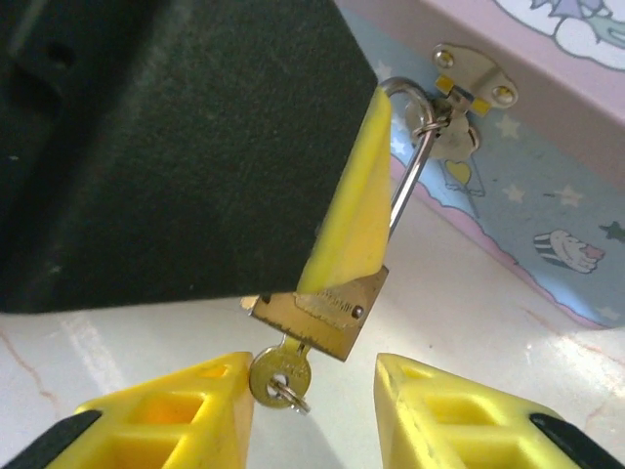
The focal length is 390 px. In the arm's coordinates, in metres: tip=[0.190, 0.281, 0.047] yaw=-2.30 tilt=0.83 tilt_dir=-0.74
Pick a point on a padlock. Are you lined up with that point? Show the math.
Padlock: pixel (327, 311)
Where the gripper would land if lowered straight down: (316, 371)
Gap right in the picture ≈ 0.002 m
Gap up in the picture ≈ 0.014 m
Picture right, in the arm's axes = (cos(yaw), sin(yaw)) = (cos(-2.30), sin(-2.30)) = (-0.666, -0.746)
Picture up, in the arm's axes = (-sin(yaw), cos(yaw)) = (0.746, -0.666)
Move = gap right * picture right + gap up * picture up = 0.002 * (-0.666, -0.746) + 0.014 * (0.746, -0.666) = (0.009, -0.011) m
Goal = tip + move = (0.190, 0.281) + (0.009, -0.011) = (0.199, 0.270) m
Length of the move = sqrt(0.009^2 + (-0.011)^2) = 0.014 m
Lined up (within 0.02 m)? 0.014 < 0.02, so yes
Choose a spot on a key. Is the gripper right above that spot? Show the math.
Key: pixel (280, 374)
Where the gripper would land if lowered straight down: (316, 371)
Gap right in the picture ≈ -0.009 m
Gap up in the picture ≈ -0.001 m
Picture right, in the arm's axes = (cos(yaw), sin(yaw)) = (cos(-2.30), sin(-2.30)) = (-0.666, -0.746)
Picture up, in the arm's axes = (-sin(yaw), cos(yaw)) = (0.746, -0.666)
Move = gap right * picture right + gap up * picture up = -0.009 * (-0.666, -0.746) + (-0.001) * (0.746, -0.666) = (0.005, 0.007) m
Goal = tip + move = (0.190, 0.281) + (0.005, 0.007) = (0.195, 0.288) m
Length of the move = sqrt(0.005^2 + 0.007^2) = 0.009 m
Lined up (within 0.02 m)? 0.009 < 0.02, so yes
